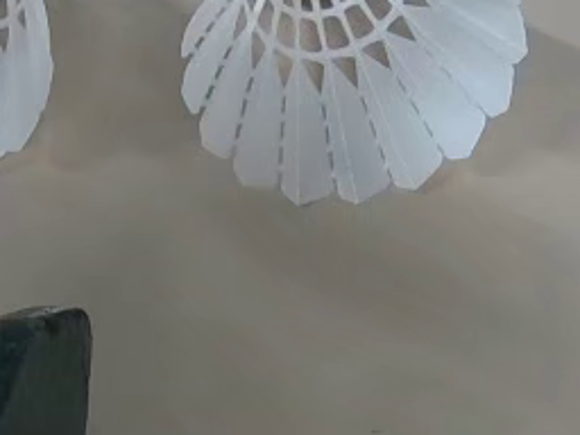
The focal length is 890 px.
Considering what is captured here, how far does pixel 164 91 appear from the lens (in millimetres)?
182

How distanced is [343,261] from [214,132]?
1.42 inches

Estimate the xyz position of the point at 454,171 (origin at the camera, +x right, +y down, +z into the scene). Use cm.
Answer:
(3.2, -0.9, 17.5)

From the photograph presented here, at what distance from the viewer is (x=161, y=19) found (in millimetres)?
193

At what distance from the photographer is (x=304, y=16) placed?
0.176 m

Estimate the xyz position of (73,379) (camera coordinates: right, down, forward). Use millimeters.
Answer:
(-22, 16, 89)

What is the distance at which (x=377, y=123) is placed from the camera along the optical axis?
0.176 meters

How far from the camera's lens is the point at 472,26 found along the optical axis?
17.7 centimetres

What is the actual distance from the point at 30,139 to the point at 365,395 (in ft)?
0.272

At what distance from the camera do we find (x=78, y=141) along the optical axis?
174 mm

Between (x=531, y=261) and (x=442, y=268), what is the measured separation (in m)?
0.016

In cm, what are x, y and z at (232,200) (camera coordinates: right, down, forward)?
(-1.1, -0.3, 17.0)

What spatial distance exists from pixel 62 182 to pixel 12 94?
21 millimetres

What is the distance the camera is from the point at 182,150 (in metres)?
0.175

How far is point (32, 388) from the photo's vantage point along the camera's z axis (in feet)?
0.251

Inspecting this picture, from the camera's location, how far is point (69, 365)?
88mm

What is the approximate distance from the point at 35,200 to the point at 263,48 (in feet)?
0.173
